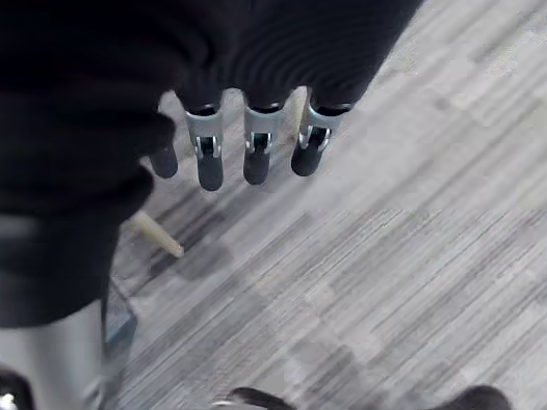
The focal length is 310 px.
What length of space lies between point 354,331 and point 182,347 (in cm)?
29.9

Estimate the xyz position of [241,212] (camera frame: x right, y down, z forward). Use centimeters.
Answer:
(-6.4, 1.4, 61.6)

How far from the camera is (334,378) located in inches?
20.43

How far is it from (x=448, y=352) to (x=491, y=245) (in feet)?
0.617

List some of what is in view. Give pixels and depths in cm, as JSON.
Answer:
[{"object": "grey floor", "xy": [418, 255], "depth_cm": 56.3}]

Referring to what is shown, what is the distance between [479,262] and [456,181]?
14.3cm

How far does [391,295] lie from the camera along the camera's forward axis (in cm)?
54.8

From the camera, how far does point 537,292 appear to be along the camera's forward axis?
53.0 cm

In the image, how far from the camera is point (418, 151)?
61.7 centimetres

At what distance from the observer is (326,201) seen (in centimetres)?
60.5

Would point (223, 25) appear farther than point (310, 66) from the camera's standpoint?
No

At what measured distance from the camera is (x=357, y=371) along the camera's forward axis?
520 millimetres

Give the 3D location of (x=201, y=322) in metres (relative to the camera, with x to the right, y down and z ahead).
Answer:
(-0.133, 0.214, 0.561)

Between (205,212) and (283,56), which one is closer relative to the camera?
(283,56)

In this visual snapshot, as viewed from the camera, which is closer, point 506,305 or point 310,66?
point 310,66

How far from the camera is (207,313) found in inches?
22.24

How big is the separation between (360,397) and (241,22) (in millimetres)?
578

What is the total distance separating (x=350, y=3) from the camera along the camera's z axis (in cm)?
6.4
